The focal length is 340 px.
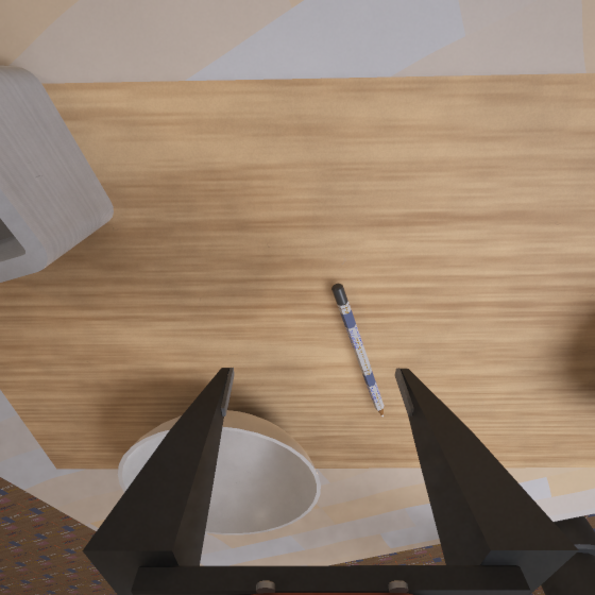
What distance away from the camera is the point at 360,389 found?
251 millimetres

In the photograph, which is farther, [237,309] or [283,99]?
[237,309]

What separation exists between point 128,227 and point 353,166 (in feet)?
0.407

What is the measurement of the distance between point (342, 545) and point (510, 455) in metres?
0.225

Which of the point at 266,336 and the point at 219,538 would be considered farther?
the point at 219,538

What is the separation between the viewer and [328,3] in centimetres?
13.3

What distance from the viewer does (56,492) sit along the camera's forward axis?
1.093 ft

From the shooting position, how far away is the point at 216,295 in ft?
0.678

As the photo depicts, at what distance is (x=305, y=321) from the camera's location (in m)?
0.217

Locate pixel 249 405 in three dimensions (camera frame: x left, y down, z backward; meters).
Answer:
(0.038, 0.084, -0.261)

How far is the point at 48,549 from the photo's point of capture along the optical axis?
184.6 cm

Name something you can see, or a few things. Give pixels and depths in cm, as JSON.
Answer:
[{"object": "pencil", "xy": [357, 345], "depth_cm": 21.9}, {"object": "bowl", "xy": [244, 475], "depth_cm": 30.3}]

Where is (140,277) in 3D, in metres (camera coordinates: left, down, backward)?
(0.093, -0.012, -0.200)

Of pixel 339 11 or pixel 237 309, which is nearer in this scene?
pixel 339 11

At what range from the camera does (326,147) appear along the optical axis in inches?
6.33

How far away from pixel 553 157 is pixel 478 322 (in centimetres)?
10.0

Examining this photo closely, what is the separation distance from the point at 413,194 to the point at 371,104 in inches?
1.90

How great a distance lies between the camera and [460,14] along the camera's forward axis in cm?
13.5
